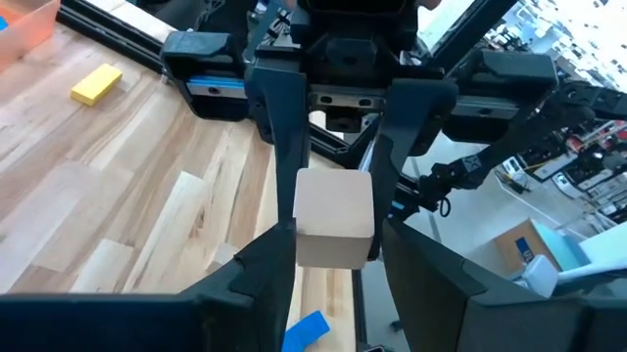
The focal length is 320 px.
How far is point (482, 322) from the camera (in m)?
0.056
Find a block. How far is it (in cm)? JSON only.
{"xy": [334, 211], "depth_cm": 11.9}
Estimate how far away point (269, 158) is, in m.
0.606
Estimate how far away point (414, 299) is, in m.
0.081
